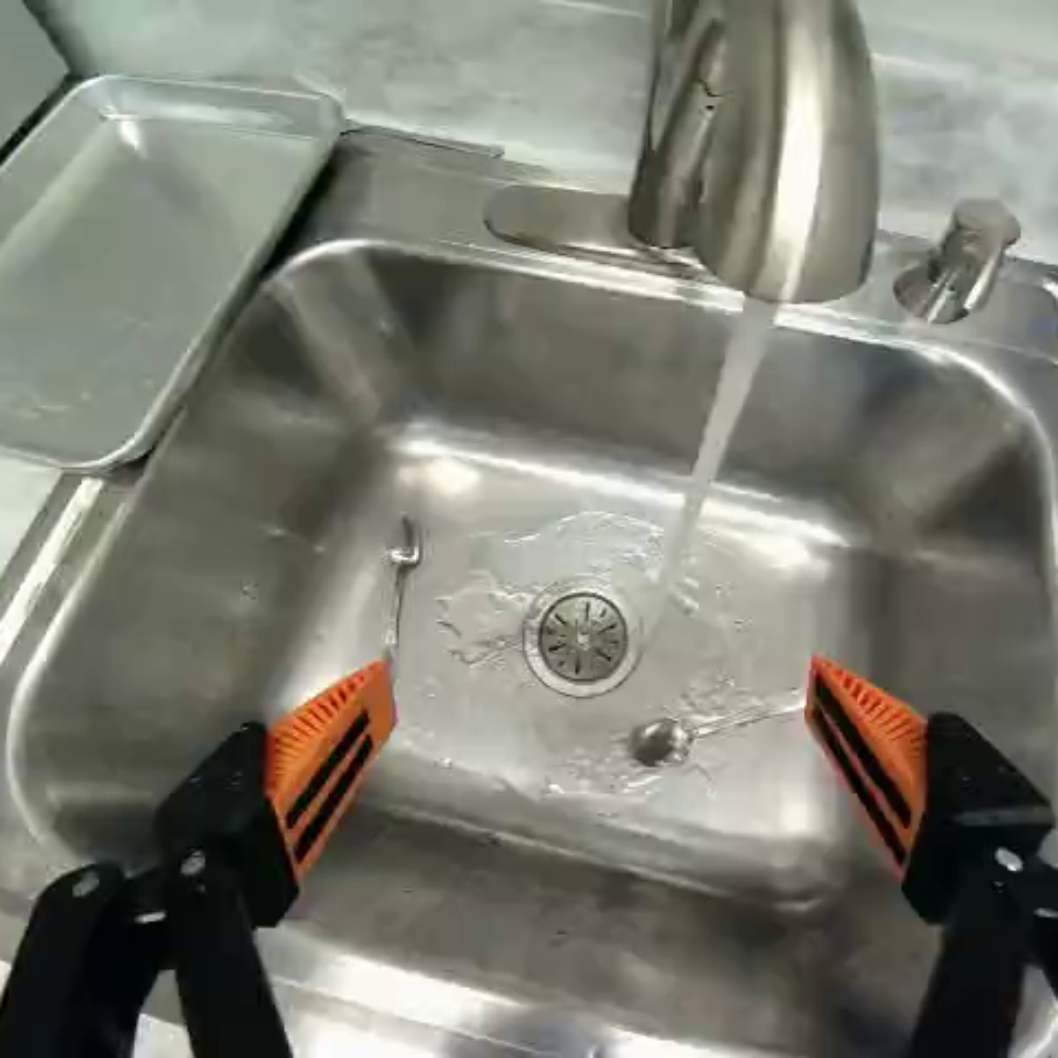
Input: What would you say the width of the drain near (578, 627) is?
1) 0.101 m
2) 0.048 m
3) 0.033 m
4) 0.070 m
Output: 1) 0.101 m
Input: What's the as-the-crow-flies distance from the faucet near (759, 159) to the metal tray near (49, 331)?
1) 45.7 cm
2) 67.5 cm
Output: 1) 45.7 cm
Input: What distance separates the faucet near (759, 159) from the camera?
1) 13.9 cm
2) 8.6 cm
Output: 1) 13.9 cm
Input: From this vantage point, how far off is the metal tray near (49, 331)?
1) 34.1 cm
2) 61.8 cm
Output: 1) 34.1 cm
